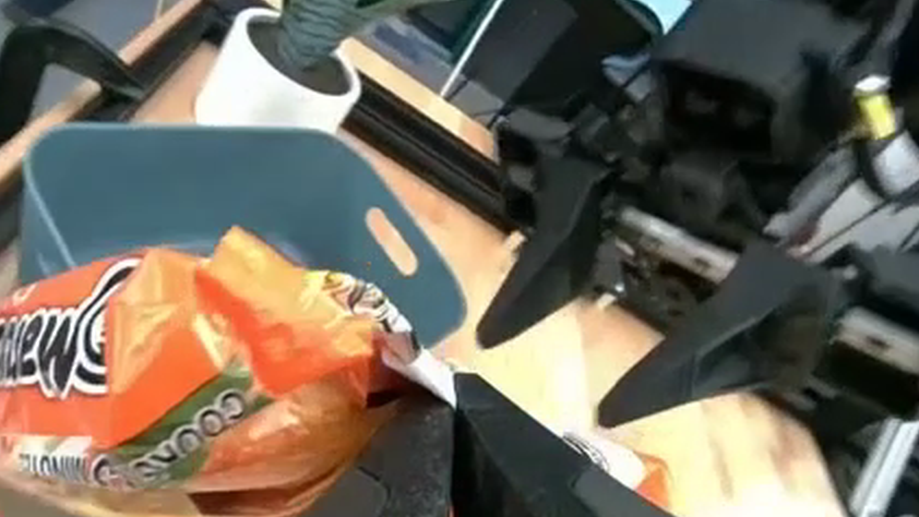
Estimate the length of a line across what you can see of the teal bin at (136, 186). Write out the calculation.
Physical size ≈ 21.3 cm
Edge pixels: (26, 184), (433, 247)
Size in pixels = √((433 - 26)² + (247 - 184)²) = 412 px
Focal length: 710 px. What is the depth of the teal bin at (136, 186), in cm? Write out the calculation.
Distance = focal length · physical size / size in pixels = 710 · 21.3 / 412 = 36.7 cm
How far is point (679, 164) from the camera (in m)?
0.265
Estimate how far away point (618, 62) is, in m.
1.049
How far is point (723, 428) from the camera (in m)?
0.642
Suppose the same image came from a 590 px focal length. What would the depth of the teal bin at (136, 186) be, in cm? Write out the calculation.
Distance = focal length · physical size / size in pixels = 590 · 21.3 / 412 = 30.5 cm
